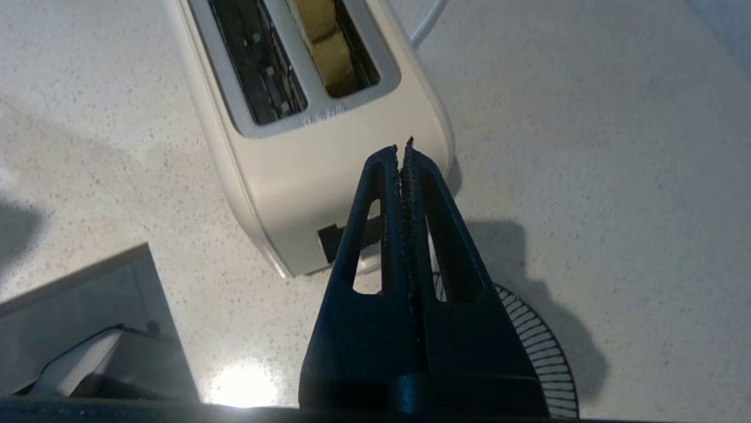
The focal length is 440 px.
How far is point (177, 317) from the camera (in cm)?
35.6
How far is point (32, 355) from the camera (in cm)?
115.1
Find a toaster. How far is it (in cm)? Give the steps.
Position in the image: (298, 165)
Edges: (199, 116), (408, 43)
Size in the image = √((408 − 199)² + (116 − 43)²) = 221 px
Actual size ≈ 12.0 cm
Depth = focal length × actual size ÷ size in the image = 440 × 12.0 ÷ 221 = 23.9 cm
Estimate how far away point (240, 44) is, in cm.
25.2
